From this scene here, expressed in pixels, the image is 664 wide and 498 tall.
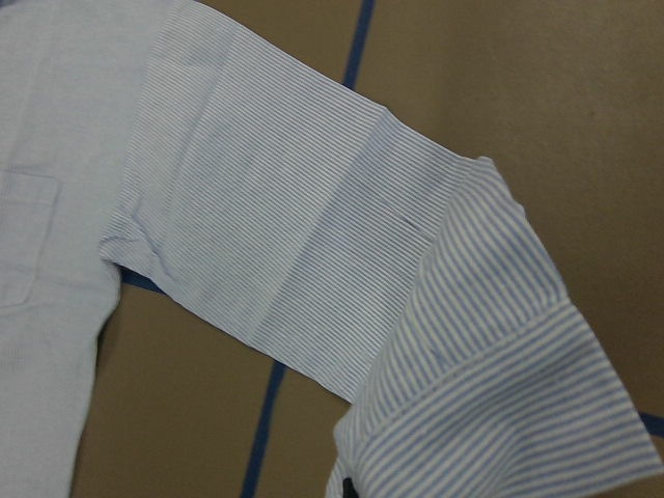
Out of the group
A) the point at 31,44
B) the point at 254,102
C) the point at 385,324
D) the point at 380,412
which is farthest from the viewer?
the point at 31,44

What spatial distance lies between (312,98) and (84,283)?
227 millimetres

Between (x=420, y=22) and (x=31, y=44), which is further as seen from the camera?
(x=31, y=44)

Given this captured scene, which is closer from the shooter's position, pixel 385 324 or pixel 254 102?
pixel 385 324

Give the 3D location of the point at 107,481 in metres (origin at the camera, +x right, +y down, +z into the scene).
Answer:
(-0.162, 0.169, 0.344)

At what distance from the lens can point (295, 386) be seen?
314mm

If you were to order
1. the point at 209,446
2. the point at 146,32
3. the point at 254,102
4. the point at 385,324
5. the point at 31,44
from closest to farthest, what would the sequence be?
the point at 385,324, the point at 209,446, the point at 254,102, the point at 146,32, the point at 31,44

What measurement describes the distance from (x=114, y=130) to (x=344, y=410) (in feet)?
0.93

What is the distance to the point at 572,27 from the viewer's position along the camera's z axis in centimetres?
29.6

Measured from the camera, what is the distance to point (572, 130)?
0.29 meters

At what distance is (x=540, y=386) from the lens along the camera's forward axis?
0.21 metres

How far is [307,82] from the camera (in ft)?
1.13

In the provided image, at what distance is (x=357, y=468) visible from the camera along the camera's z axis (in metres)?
0.18

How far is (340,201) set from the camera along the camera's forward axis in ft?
1.06

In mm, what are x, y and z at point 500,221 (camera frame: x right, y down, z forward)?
(77, -12, 220)

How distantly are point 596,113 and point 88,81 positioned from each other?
38.8 cm

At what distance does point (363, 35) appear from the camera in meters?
0.34

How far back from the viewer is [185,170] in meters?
0.36

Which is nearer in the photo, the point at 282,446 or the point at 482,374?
the point at 482,374

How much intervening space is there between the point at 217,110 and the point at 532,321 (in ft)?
0.89

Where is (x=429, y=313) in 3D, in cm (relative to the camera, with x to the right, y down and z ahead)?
(4.4, 3.1, 22.2)

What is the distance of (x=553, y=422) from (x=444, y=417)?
0.06 m

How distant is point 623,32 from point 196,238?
30.7cm
